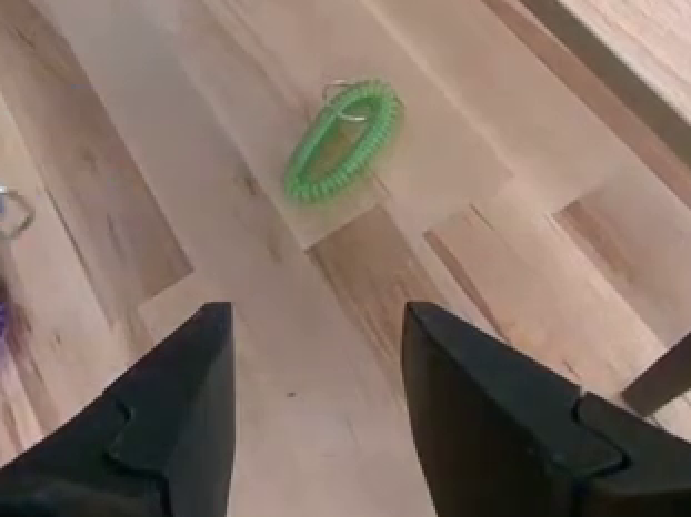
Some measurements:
3D dist pixel (x=3, y=134) to pixel (x=249, y=320) ... 16.9cm.
closer to viewer pixel (x=416, y=320) vs pixel (x=178, y=61) ... Pixel (x=416, y=320).
estimated 3D distance, pixel (x=672, y=491) to pixel (x=416, y=320) ... 5.1cm.
pixel (x=249, y=320) z distance from camera ... 30.0cm.
range to pixel (x=672, y=491) ... 5.3cm.
